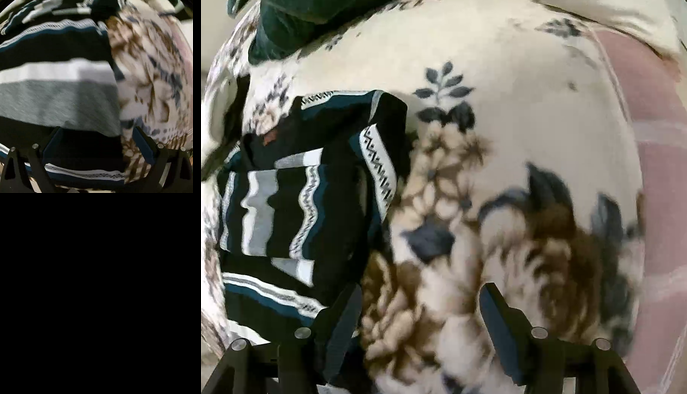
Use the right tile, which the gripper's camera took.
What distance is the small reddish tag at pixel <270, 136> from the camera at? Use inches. 11.8 inches.
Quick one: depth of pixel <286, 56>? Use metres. 0.324 metres.
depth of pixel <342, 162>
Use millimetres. 235 millimetres.
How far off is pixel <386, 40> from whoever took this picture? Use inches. 10.2 inches.
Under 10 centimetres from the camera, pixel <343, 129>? No.
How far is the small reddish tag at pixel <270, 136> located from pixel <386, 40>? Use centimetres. 24.4 centimetres.
